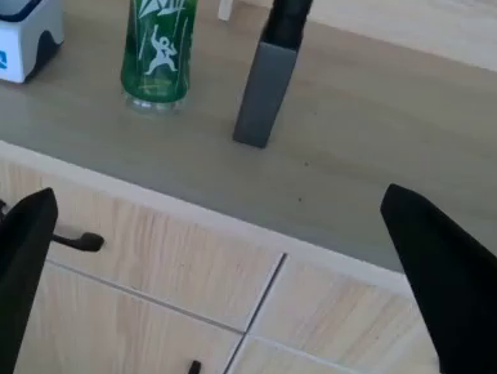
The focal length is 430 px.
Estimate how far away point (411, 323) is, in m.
0.38
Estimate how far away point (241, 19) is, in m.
0.64
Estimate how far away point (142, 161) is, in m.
0.38
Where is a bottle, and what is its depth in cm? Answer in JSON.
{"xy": [162, 4], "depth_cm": 34.2}
